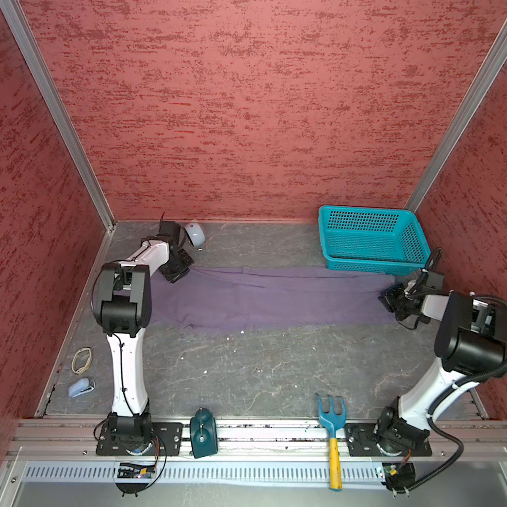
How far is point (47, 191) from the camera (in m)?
0.885
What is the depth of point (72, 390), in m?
0.804
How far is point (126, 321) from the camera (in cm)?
59.6
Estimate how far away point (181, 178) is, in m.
1.107
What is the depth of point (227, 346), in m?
0.914
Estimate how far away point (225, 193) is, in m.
1.157
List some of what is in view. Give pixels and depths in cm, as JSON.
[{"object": "purple trousers", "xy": [205, 300], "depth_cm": 99.5}, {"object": "tan rubber band loop", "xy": [80, 370], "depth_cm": 84.5}, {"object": "white egg-shaped timer", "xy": [196, 234], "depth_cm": 109.8}]
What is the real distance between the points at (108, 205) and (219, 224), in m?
0.444
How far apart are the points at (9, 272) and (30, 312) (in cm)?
13.0
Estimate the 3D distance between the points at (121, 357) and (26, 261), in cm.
41.1
